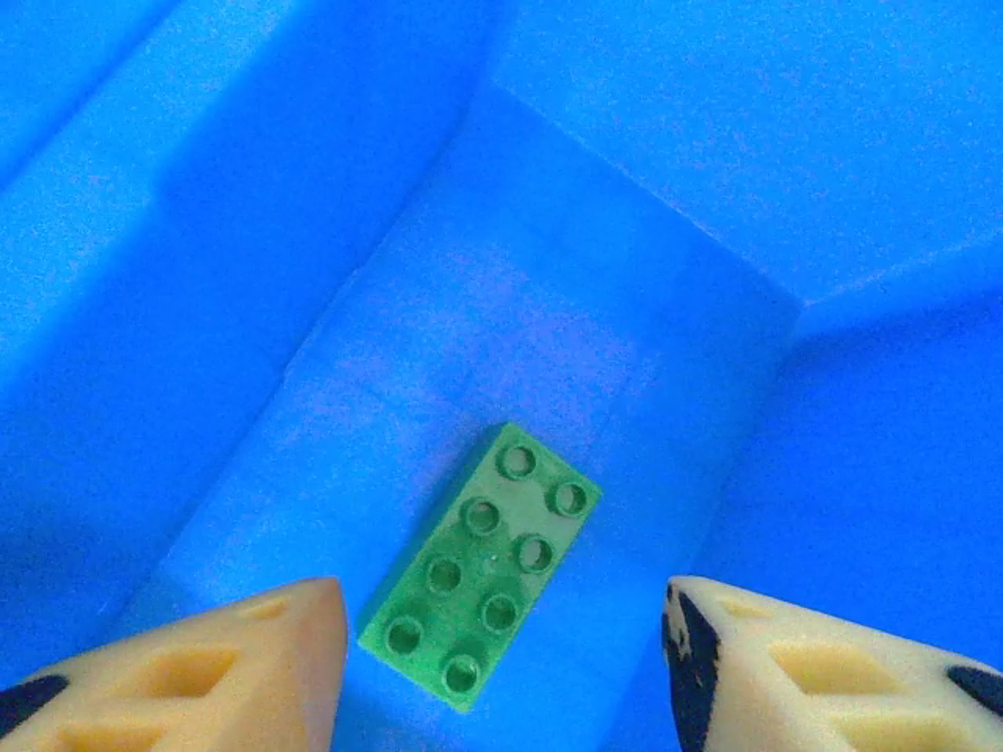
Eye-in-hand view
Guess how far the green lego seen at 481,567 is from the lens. 0.149 meters
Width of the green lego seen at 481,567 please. 0.033 meters
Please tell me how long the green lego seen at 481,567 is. 0.063 meters
